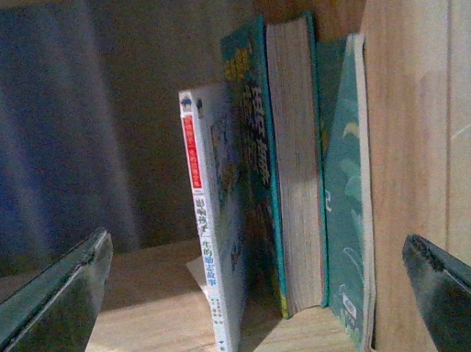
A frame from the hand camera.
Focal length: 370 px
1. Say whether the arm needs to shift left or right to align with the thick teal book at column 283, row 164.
right
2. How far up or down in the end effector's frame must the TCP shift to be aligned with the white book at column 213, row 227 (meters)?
down 0.087 meters
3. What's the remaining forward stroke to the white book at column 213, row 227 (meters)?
0.113 meters
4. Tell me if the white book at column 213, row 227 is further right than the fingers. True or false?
false
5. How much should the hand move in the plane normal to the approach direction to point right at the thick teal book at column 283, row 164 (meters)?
right 0.039 meters, then down 0.072 meters
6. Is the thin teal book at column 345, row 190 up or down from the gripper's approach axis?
down
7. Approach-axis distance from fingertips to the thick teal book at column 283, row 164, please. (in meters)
0.172 meters
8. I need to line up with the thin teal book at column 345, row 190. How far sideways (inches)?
right 3.1 inches
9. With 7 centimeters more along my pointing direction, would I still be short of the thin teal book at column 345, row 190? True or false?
true
